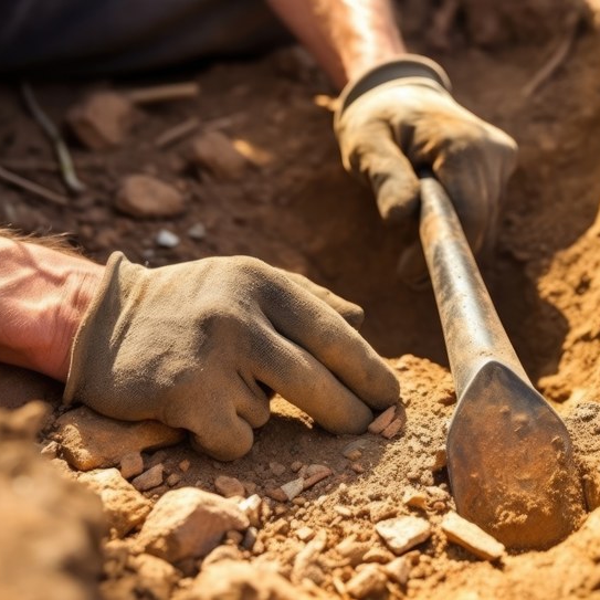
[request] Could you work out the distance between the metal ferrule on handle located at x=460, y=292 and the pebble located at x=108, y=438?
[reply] About 8.8 inches.
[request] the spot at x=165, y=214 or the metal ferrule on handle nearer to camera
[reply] The metal ferrule on handle is in front.
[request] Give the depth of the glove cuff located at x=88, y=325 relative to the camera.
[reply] Estimated at 27.7 inches.
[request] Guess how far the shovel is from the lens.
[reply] Looks like 27.2 inches.
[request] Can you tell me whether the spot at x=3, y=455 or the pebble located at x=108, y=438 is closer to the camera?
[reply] I'd say the spot at x=3, y=455.
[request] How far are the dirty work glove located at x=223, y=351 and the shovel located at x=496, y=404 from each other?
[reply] It's about 6.2 inches.
